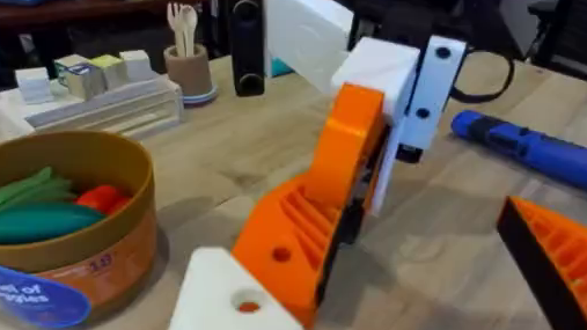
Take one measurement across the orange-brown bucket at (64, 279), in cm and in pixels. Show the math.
Real size: about 15.2 cm
Edge pixels: (38, 135), (55, 327)
Apparent size = sqrt((55 - 38)^2 + (327 - 135)^2) = 193 px
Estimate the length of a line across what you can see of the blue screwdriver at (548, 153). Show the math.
Real size: about 4.4 cm
Edge pixels: (542, 172), (555, 138)
Apparent size = sqrt((555 - 542)^2 + (172 - 138)^2) = 36 px
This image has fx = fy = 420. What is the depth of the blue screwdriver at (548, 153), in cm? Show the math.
Depth = focal length * real size / apparent size = 420 * 4.4 / 36 = 51.3 cm
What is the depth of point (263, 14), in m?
0.33
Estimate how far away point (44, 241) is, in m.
0.26
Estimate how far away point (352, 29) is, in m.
0.24
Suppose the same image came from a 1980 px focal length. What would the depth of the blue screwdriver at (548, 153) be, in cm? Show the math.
Depth = focal length * real size / apparent size = 1980 * 4.4 / 36 = 242.0 cm
